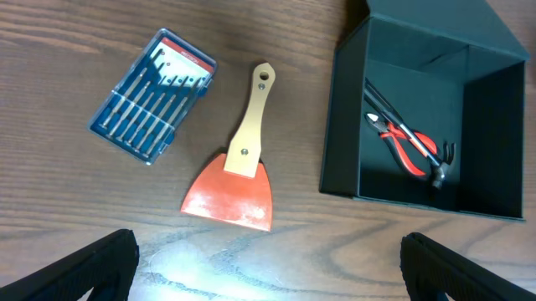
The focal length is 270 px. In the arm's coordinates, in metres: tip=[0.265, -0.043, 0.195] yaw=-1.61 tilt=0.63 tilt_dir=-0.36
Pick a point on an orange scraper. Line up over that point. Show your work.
Orange scraper: pixel (229, 193)
Going straight down, the gripper lands at: (226, 207)
Error right in the image ≈ 0.003 m
Error up in the image ≈ 0.014 m
Image right, in the arm's axes = (cos(yaw), sin(yaw)) = (cos(-1.61), sin(-1.61)) = (-0.039, -0.999)
Image up, in the arm's axes = (-sin(yaw), cos(yaw)) = (0.999, -0.039)
Move = error right * image right + error up * image up = 0.003 * (-0.039, -0.999) + 0.014 * (0.999, -0.039) = (0.014, -0.004) m
Target = tip + move = (0.265, -0.043) + (0.014, -0.004) = (0.279, -0.047) m
Length of the move = sqrt(0.014^2 + (-0.004)^2) = 0.015 m
Already lined up (within 0.02 m)? 0.015 < 0.02, so yes
